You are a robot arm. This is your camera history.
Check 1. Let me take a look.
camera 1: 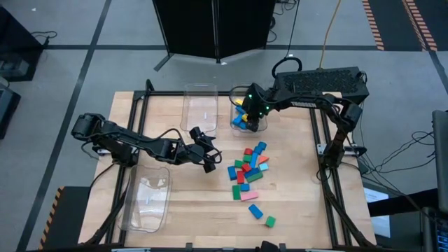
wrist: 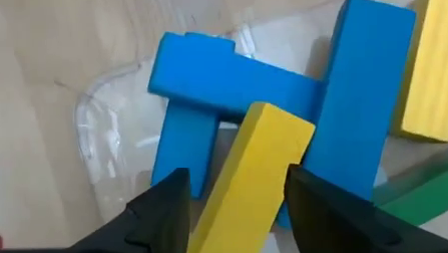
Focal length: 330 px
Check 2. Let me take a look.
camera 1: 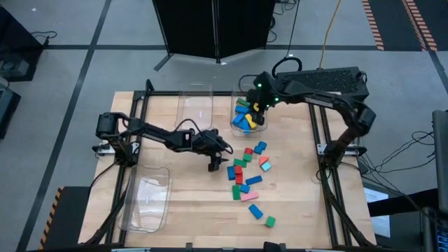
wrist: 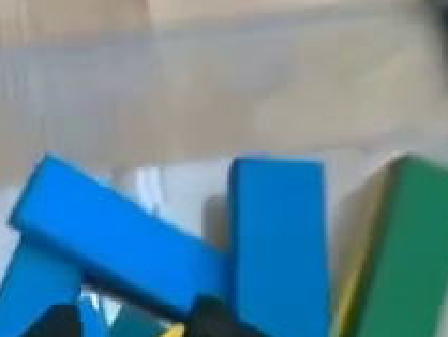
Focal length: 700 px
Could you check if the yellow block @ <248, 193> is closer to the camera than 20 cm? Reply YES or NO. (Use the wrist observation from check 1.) YES
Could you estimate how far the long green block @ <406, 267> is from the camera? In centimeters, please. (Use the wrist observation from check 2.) About 23.8 cm
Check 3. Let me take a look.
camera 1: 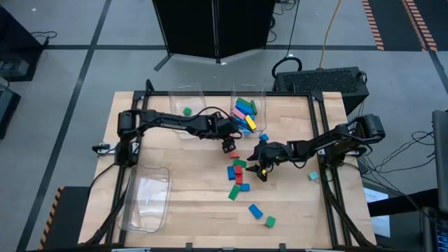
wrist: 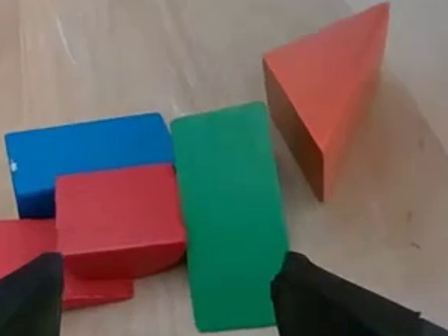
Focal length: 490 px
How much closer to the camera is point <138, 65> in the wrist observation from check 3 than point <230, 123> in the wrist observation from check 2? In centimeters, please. 6.8 cm
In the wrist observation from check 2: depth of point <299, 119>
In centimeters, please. About 28.4 cm
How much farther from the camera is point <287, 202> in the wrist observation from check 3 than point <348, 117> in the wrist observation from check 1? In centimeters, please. 2.8 cm
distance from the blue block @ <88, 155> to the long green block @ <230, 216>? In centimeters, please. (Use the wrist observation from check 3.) About 5.6 cm
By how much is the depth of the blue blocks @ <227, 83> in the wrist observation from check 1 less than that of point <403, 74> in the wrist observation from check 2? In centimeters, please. 16.2 cm
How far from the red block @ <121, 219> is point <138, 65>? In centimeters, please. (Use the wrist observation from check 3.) About 8.9 cm
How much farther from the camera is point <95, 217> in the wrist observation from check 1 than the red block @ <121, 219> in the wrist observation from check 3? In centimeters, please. 2.2 cm
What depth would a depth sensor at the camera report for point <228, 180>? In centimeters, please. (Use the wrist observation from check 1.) About 13.2 cm
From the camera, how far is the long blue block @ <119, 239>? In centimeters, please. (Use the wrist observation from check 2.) About 21.9 cm
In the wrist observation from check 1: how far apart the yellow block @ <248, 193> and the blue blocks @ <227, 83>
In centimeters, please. About 4.6 cm
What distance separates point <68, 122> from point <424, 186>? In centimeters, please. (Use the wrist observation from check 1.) About 17.2 cm
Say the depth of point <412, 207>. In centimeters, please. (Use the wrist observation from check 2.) About 24.5 cm
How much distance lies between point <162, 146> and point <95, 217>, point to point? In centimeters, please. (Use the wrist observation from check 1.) About 5.7 cm
